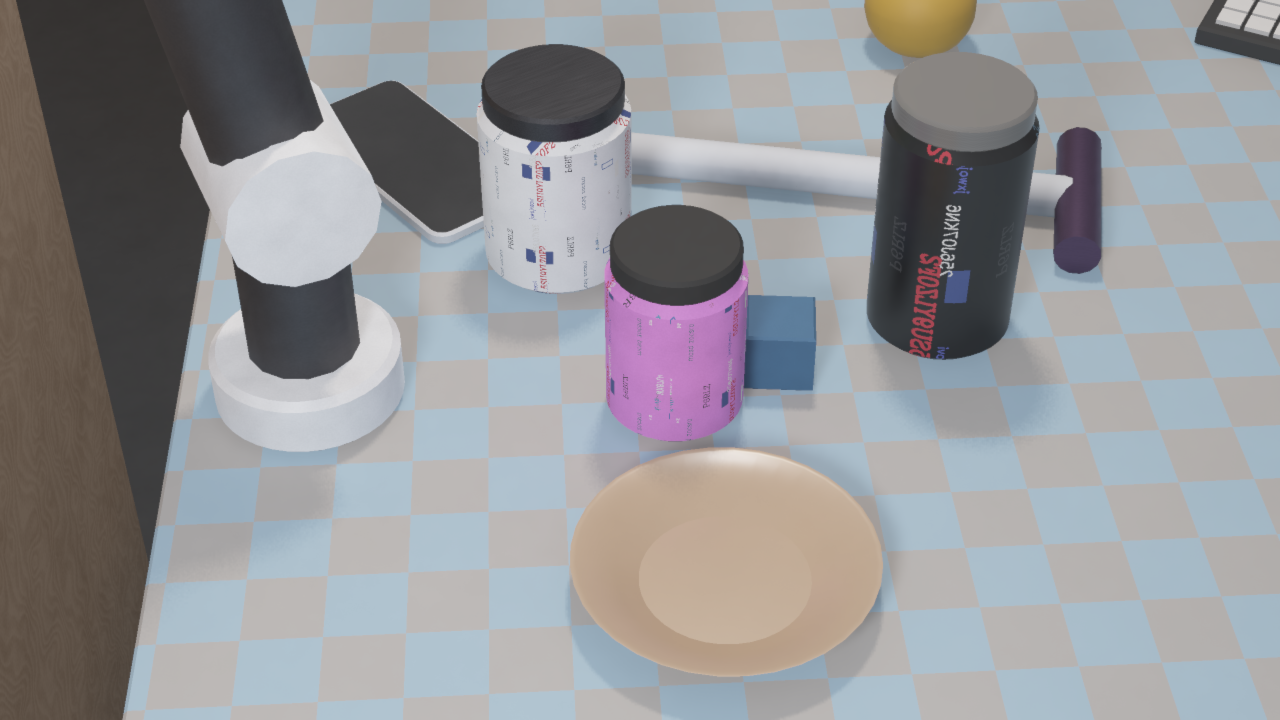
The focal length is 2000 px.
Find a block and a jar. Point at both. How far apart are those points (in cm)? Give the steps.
Block: at (780, 342), depth ≈ 104.8 cm
Jar: at (675, 322), depth ≈ 98.1 cm
Gap across the image ≈ 5.7 cm
Depth gap = 104.8 − 98.1 = 6.7 cm
Total distance = √(gap across the image² + depth gap²) = √(5.7² + 6.7²) = 8.8 cm
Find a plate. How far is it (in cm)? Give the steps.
Location: (726, 561)
Edges: (570, 562), (882, 562)
Size in pixels = 882 − 570 = 312 px
Actual size ≈ 14.8 cm
Distance from the camera = focal length × actual size ÷ size in pixels = 2000 × 14.8 ÷ 312 = 94.9 cm
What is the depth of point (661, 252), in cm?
98.8
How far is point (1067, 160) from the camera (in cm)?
119.0
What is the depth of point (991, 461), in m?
1.030
